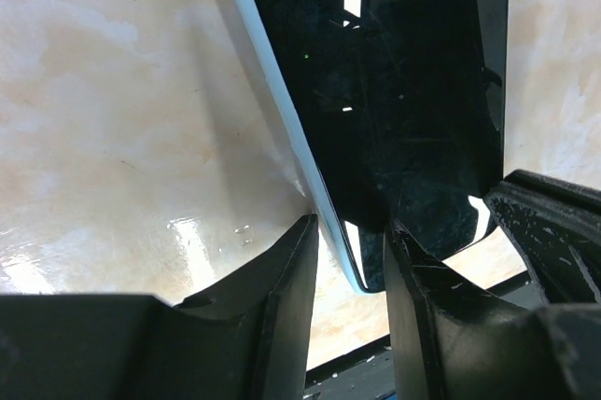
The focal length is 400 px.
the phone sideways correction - Right 0.3 in
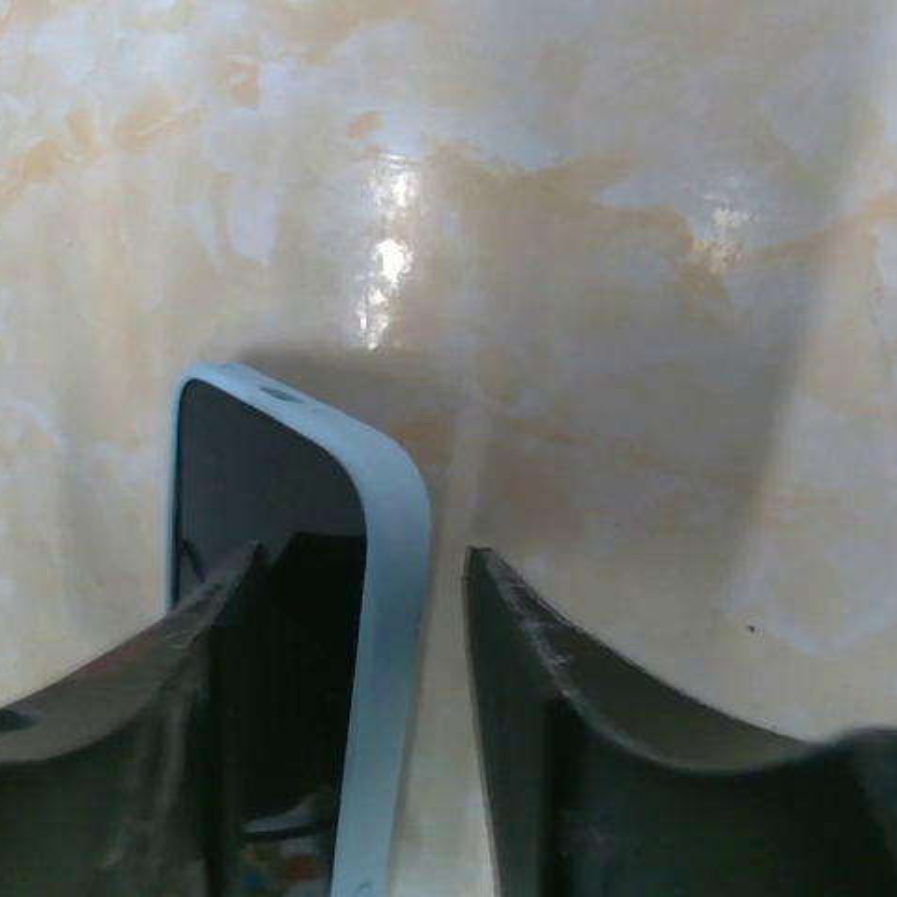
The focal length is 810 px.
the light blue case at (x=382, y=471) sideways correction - Right 0.1 in
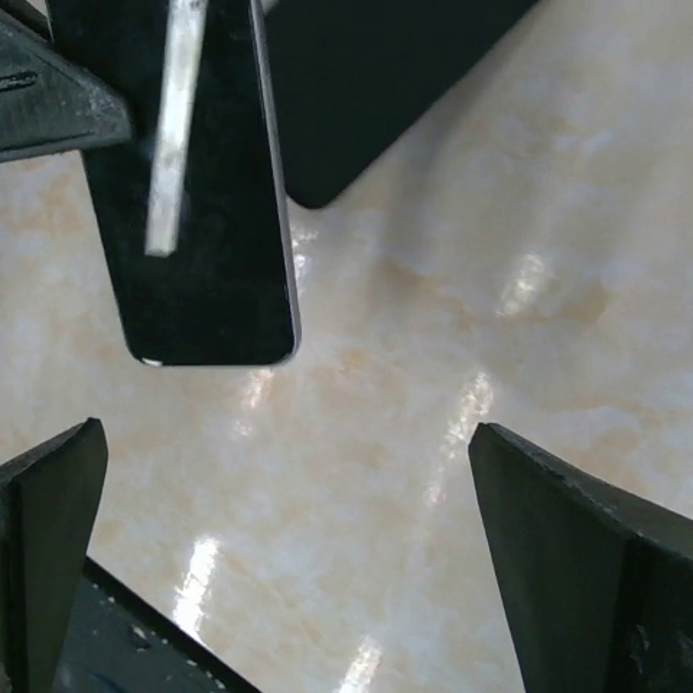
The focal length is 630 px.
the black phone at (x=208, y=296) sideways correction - Left 1.2 in
